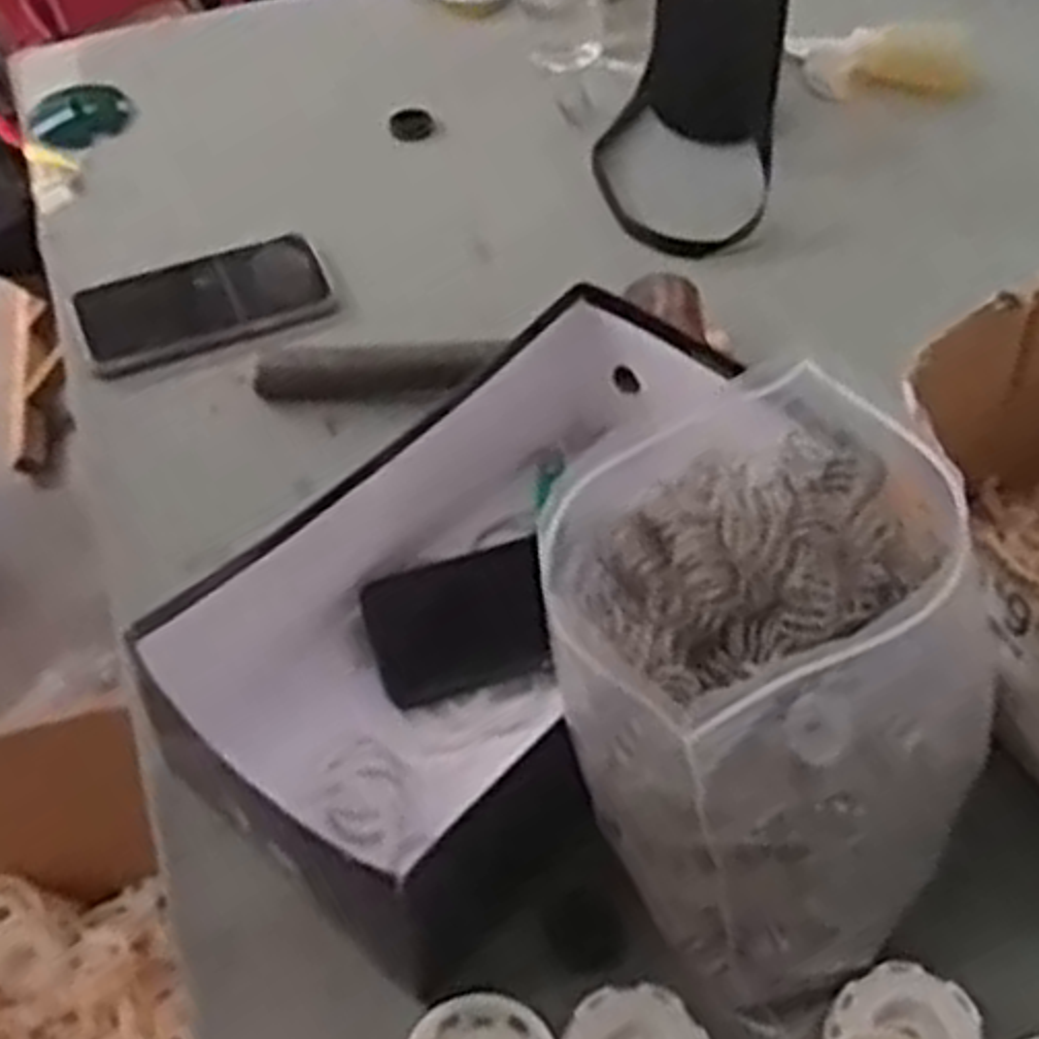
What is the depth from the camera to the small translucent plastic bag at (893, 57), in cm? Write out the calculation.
Opposite edges: (786, 59), (974, 62)
Actual size parallel to the image plane ≈ 14.2 cm
Size in the image = sqrt((974 - 786)^2 + (62 - 59)^2) = 188 px
Focal length ≈ 1520 px
Distance from the camera = focal length * actual size / size in the image = 1520 * 14.2 / 188 = 114.8 cm
